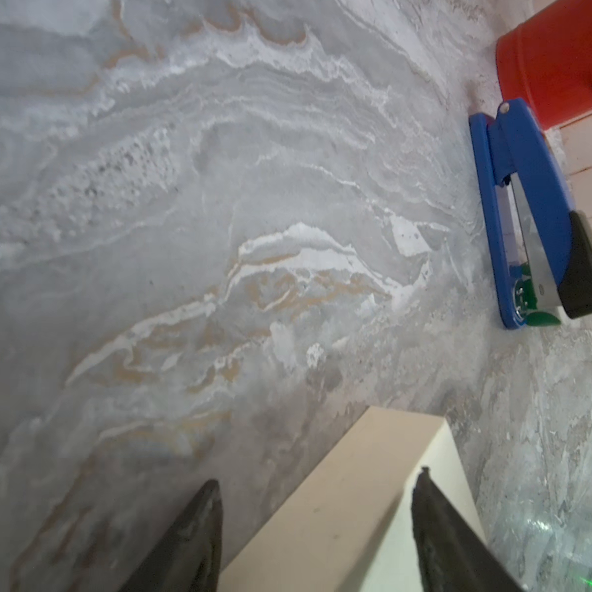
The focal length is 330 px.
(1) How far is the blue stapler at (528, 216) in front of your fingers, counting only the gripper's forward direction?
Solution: The blue stapler at (528, 216) is 6.7 inches ahead.
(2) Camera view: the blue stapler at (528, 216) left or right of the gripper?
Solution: I'm going with right.
